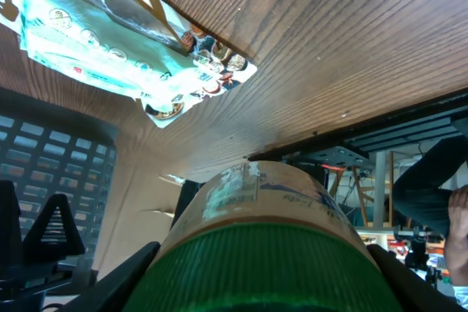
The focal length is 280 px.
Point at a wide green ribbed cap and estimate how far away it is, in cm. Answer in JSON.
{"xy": [251, 267], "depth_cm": 6.0}
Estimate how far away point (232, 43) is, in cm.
25.7
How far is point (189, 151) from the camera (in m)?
0.603
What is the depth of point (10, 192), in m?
0.253
